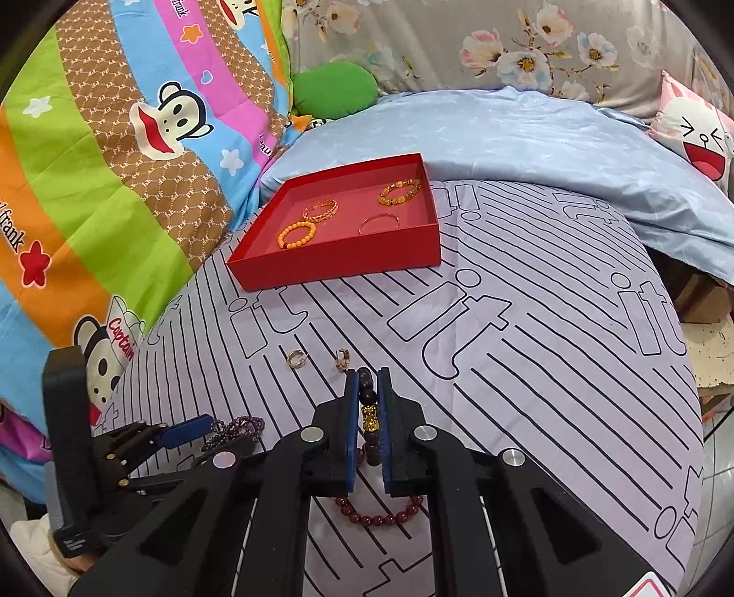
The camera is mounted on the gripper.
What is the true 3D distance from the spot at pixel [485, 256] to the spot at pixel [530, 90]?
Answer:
1043mm or so.
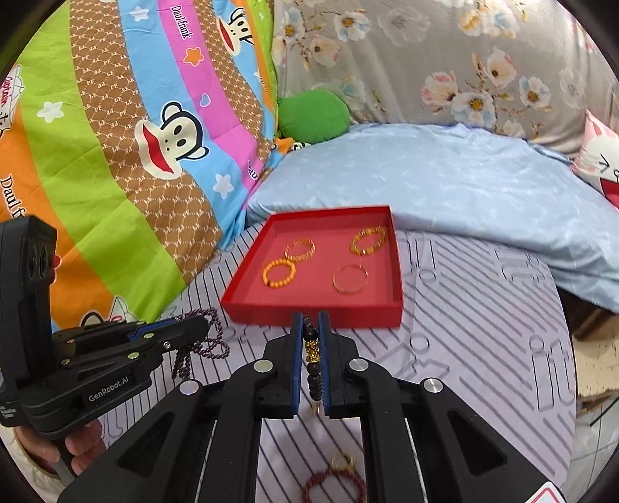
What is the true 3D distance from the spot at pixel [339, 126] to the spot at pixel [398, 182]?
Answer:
622mm or so.
